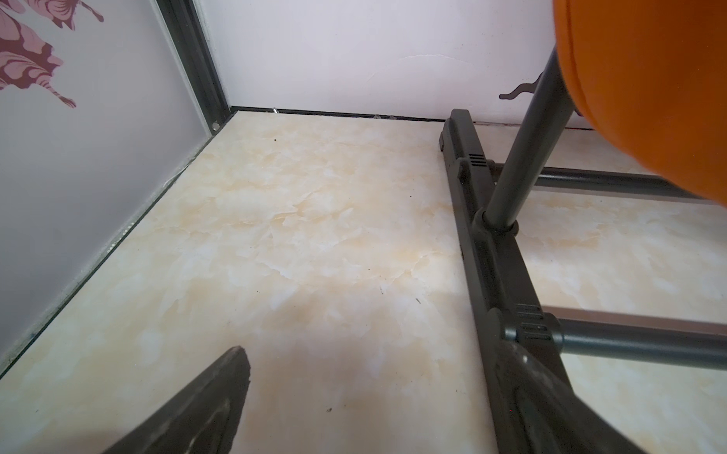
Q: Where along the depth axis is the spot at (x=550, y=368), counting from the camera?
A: roughly 13.6 centimeters
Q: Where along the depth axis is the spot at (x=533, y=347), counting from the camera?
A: roughly 14.2 centimeters
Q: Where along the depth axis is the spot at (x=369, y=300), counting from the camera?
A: roughly 19.9 centimeters
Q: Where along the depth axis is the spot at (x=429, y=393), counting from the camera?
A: roughly 16.2 centimeters
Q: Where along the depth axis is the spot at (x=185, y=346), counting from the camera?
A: roughly 17.6 centimeters
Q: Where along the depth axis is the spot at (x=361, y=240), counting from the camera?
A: roughly 23.6 centimeters
